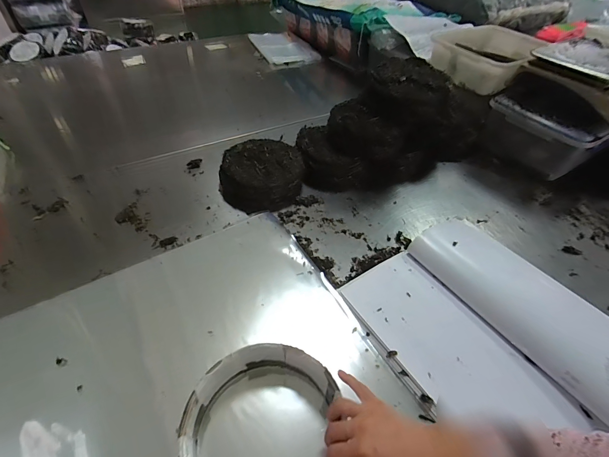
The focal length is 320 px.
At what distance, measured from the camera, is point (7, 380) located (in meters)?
0.477

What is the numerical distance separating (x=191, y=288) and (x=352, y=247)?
359 millimetres

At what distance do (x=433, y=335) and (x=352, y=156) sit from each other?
48.3 centimetres

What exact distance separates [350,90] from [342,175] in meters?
0.937

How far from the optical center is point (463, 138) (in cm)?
106.3

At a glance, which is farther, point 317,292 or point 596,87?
point 596,87

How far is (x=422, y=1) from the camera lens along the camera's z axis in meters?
1.580

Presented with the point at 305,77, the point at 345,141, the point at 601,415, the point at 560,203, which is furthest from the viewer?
the point at 305,77

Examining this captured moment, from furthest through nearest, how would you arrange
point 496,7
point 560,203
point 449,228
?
point 496,7 → point 560,203 → point 449,228

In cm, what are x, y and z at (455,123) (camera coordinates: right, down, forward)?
(46.4, -32.3, 97.6)

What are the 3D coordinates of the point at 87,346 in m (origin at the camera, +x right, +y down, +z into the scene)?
(-0.362, 0.197, 0.530)

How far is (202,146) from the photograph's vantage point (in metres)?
1.006

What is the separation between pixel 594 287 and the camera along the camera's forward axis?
28.41 inches

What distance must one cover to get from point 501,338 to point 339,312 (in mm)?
301

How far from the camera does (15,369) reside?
489 mm

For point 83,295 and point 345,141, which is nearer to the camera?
point 83,295

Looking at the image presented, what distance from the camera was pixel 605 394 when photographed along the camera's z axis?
495 millimetres

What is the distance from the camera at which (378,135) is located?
0.809 metres

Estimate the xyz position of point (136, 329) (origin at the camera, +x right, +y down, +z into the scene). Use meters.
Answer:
(-0.291, 0.174, 0.550)

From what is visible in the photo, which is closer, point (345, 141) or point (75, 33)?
point (345, 141)

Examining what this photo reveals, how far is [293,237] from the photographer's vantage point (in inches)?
29.00

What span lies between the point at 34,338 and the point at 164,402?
0.783 ft

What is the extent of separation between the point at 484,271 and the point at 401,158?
411 mm
